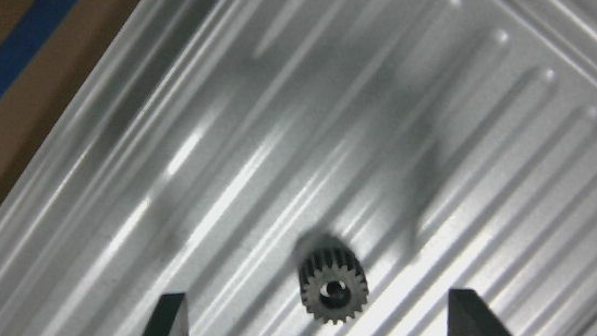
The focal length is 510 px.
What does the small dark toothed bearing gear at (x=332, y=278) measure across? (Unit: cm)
Somewhere near 2.0cm.

